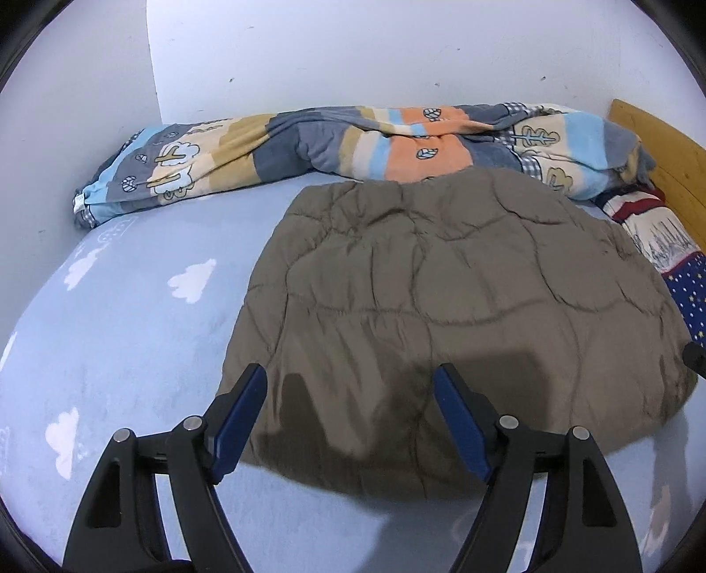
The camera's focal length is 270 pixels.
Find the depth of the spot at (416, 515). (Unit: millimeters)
The distance between the lens and the spot at (416, 515) is 131 millimeters.

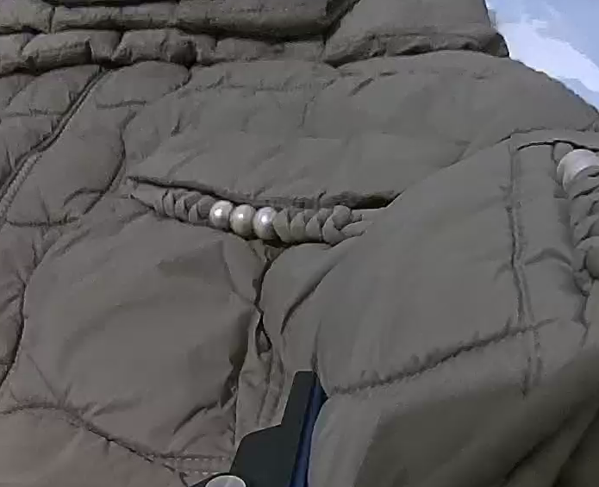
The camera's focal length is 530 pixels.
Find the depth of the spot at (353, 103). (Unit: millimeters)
The distance between the lens and the spot at (353, 103) is 245 millimeters.

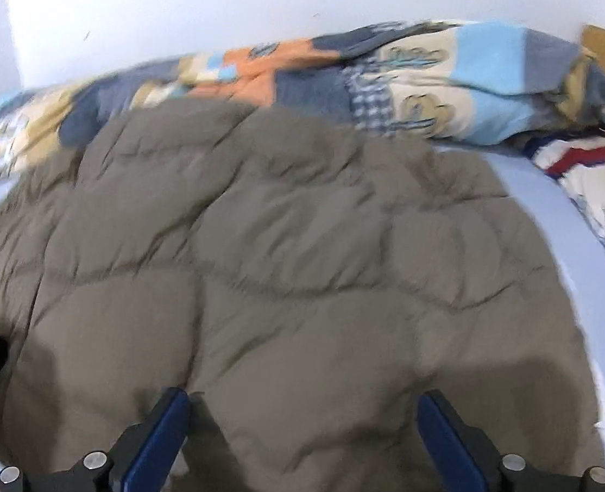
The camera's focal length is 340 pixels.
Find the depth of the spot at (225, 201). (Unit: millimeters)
The distance between the lens and the spot at (225, 201) is 167 millimeters.

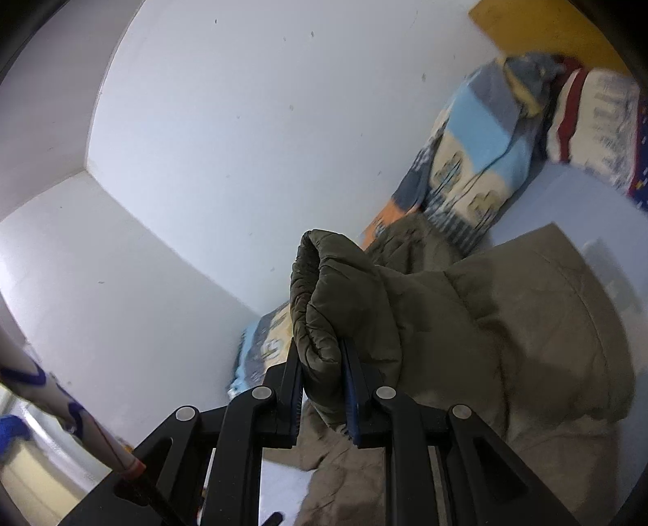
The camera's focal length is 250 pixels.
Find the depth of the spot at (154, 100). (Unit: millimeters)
The distance between the lens and the spot at (154, 100) is 868 millimeters.

